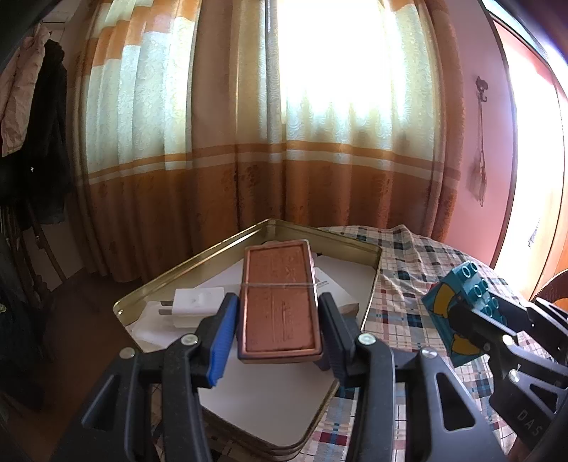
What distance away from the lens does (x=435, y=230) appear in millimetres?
607

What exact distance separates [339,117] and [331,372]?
2.211ft

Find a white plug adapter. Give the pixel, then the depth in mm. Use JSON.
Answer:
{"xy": [194, 306], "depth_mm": 168}

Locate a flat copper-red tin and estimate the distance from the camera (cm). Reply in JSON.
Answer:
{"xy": [279, 302], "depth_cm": 11.1}

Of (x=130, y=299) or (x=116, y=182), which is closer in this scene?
(x=130, y=299)

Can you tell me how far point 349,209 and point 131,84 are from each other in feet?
3.669

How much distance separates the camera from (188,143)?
2.093 feet

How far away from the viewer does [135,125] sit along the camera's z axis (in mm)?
697

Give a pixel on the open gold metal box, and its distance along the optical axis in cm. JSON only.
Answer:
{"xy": [199, 263], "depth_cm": 25.1}

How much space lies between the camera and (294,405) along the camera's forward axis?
0.134 metres

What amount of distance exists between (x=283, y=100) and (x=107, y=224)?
1.136 m

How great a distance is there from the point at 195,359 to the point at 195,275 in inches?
7.62

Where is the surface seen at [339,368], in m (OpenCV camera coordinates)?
(0.024, 0.048, 0.071)

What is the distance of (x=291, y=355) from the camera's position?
92 mm

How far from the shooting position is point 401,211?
0.680 meters

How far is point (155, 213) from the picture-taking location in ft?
2.842

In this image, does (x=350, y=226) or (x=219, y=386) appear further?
(x=350, y=226)

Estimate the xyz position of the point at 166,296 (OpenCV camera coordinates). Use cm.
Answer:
(-12.4, 5.9, 21.5)

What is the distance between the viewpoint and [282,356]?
9.2 centimetres
